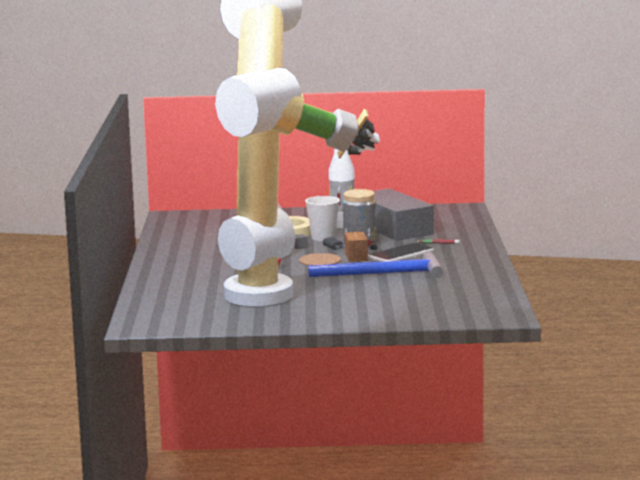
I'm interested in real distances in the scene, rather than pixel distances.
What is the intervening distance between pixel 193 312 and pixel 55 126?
10.788ft

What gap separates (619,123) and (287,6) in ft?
9.719

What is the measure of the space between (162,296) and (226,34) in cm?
290.4

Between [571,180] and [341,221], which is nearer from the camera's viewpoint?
[341,221]

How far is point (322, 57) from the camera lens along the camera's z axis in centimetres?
612.8

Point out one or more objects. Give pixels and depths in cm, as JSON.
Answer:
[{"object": "hammer", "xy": [379, 267], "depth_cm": 353.8}, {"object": "cup", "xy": [322, 216], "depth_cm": 379.4}]

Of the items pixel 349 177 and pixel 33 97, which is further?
pixel 33 97

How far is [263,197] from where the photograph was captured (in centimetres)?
330.6

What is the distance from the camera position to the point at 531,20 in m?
5.909

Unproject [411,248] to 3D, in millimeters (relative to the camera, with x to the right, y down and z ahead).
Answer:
(207, 19, 3710)

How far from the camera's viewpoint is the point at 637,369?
4.938 meters

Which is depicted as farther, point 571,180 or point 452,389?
point 571,180

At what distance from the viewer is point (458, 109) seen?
4.178m

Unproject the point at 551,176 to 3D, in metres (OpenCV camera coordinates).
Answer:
(0.851, -0.233, 6.043)

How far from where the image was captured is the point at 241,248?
3326 mm

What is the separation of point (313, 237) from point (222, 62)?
2.514 m

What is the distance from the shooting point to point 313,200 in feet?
12.629

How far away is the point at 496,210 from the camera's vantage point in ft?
20.101
